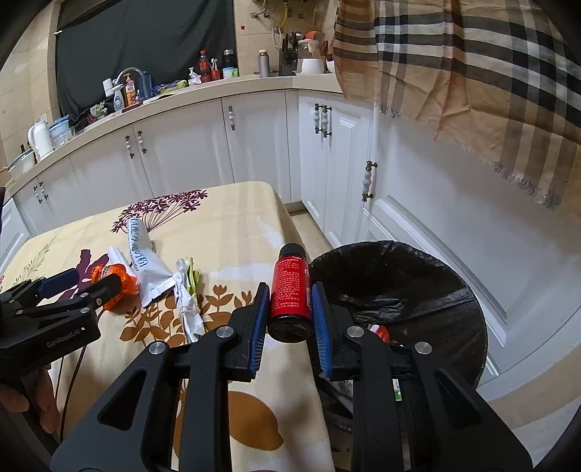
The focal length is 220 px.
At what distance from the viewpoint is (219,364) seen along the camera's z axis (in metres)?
0.062

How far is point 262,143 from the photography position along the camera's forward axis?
3.346ft

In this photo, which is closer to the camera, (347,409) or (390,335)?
(347,409)

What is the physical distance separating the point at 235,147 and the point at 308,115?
0.373 meters

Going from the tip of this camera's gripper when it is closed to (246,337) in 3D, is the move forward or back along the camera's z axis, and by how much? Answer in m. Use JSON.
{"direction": "back", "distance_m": 0.051}

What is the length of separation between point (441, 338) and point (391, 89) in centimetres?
41.8

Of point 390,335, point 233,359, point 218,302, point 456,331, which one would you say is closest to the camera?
point 233,359

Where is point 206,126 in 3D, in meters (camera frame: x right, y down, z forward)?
(-0.388, -0.487, 0.881)

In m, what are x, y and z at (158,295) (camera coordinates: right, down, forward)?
(-0.122, 0.055, 0.173)

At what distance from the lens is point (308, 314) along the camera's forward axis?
0.105m

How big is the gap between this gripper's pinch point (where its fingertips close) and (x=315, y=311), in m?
0.030

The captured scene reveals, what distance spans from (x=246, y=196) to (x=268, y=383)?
9.46 inches

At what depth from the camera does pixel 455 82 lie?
0.618 ft

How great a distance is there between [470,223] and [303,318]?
1.191ft

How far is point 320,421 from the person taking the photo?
100mm

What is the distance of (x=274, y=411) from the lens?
10.6cm

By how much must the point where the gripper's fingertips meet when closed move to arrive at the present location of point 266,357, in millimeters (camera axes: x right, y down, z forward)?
(-19, 48, 8)

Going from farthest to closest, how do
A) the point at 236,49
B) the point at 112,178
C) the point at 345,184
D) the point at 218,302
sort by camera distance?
the point at 236,49, the point at 112,178, the point at 345,184, the point at 218,302

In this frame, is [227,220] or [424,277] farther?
[424,277]

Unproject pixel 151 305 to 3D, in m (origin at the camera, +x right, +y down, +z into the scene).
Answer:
(-0.129, 0.065, 0.170)

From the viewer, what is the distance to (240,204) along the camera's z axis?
290mm

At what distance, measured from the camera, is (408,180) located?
43.1 centimetres

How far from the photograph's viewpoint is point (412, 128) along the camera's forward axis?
0.370m

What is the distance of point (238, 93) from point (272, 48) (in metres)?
0.675

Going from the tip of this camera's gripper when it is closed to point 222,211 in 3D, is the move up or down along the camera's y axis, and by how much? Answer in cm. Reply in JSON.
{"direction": "up", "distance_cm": 6.7}

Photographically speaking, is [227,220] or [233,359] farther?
[227,220]

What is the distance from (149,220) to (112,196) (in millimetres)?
971
